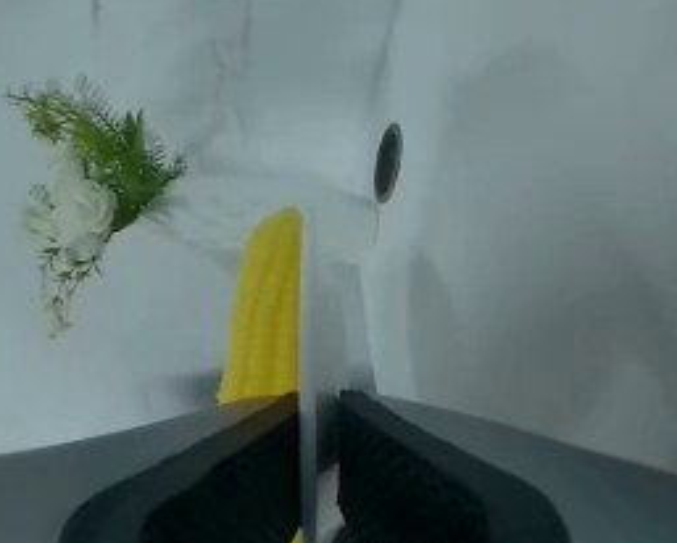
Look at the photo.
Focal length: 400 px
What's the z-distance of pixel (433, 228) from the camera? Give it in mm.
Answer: 224 millimeters
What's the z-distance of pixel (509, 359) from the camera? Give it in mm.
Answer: 139 millimeters
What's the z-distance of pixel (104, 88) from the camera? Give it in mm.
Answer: 374 millimeters
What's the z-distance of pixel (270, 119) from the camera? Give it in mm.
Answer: 405 millimeters
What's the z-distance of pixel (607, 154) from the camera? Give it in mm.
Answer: 97 millimeters
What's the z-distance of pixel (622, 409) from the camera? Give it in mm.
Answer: 87 millimeters
